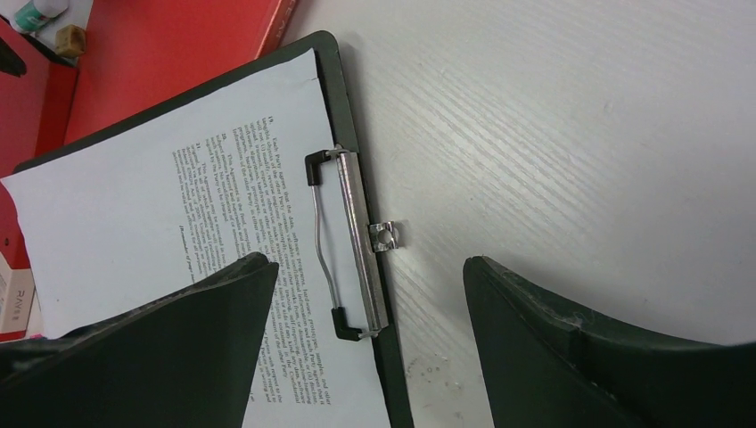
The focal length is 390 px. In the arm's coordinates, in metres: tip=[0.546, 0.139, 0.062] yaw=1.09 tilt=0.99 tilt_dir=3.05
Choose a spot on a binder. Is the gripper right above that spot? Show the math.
Binder: pixel (373, 235)
Going straight down, the gripper lands at: (413, 252)
Gap right in the picture: about -0.020 m
Gap up in the picture: about 0.009 m
Picture right, in the arm's axes = (cos(yaw), sin(yaw)) = (cos(1.09), sin(1.09)) = (0.462, 0.887)
Picture up, in the arm's axes = (-sin(yaw), cos(yaw)) = (-0.887, 0.462)
Move = gap right * picture right + gap up * picture up = -0.020 * (0.462, 0.887) + 0.009 * (-0.887, 0.462) = (-0.017, -0.014) m
Goal = tip + move = (0.546, 0.139) + (-0.017, -0.014) = (0.529, 0.125) m
Distance to move = sqrt((-0.017)^2 + (-0.014)^2) = 0.022 m
Lined up (within 0.02 m)? 0.022 >= 0.02, so no
